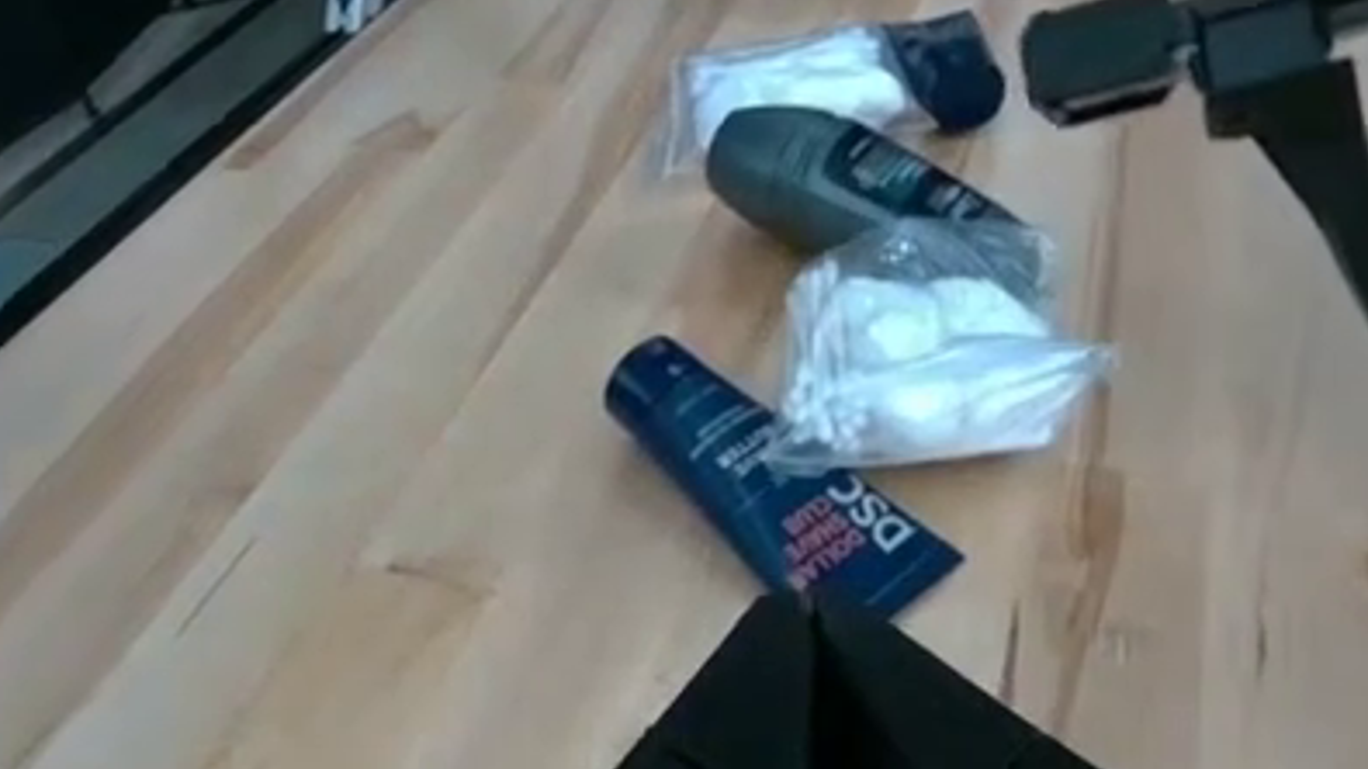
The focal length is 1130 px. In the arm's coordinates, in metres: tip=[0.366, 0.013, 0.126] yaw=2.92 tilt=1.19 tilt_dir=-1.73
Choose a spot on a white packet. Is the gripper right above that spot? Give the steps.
White packet: pixel (936, 372)
Spot straight below the gripper: below the picture
Error right in the picture ≈ 0.032 m
Error up in the picture ≈ 0.163 m
Picture right, in the arm's axes = (cos(yaw), sin(yaw)) = (cos(2.92), sin(2.92)) = (-0.976, 0.220)
Picture up, in the arm's axes = (-sin(yaw), cos(yaw)) = (-0.220, -0.976)
Move = error right * picture right + error up * picture up = 0.032 * (-0.976, 0.220) + 0.163 * (-0.220, -0.976) = (-0.067, -0.152) m
Goal = tip + move = (0.366, 0.013) + (-0.067, -0.152) = (0.299, -0.139) m
Length of the move = sqrt((-0.067)^2 + (-0.152)^2) = 0.166 m
Lined up (within 0.02 m)? 0.166 >= 0.02, so no
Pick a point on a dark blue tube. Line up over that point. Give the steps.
Dark blue tube: pixel (819, 535)
Spot straight below the gripper: below the picture
Error right in the picture ≈ -0.002 m
Error up in the picture ≈ 0.128 m
Picture right, in the arm's axes = (cos(yaw), sin(yaw)) = (cos(2.92), sin(2.92)) = (-0.976, 0.220)
Picture up, in the arm's axes = (-sin(yaw), cos(yaw)) = (-0.220, -0.976)
Move = error right * picture right + error up * picture up = -0.002 * (-0.976, 0.220) + 0.128 * (-0.220, -0.976) = (-0.026, -0.125) m
Goal = tip + move = (0.366, 0.013) + (-0.026, -0.125) = (0.340, -0.112) m
Length of the move = sqrt((-0.026)^2 + (-0.125)^2) = 0.128 m
Lined up before the move (within 0.02 m)? 0.128 >= 0.02, so no
